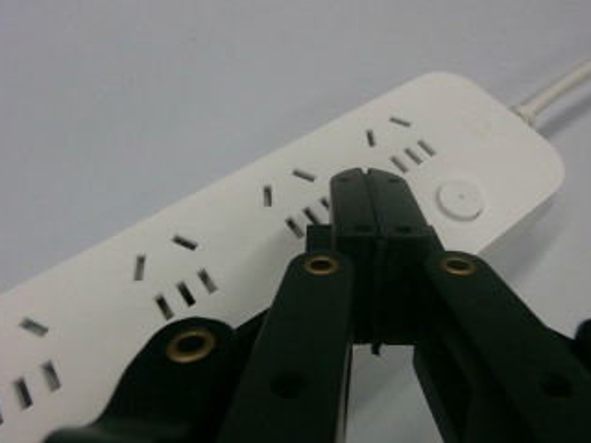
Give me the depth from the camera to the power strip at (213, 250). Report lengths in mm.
115 mm

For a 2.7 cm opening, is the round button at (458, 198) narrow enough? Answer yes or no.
yes

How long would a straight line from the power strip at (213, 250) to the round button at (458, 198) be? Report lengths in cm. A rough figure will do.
8 cm

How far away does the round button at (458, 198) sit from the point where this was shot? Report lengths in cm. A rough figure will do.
13 cm

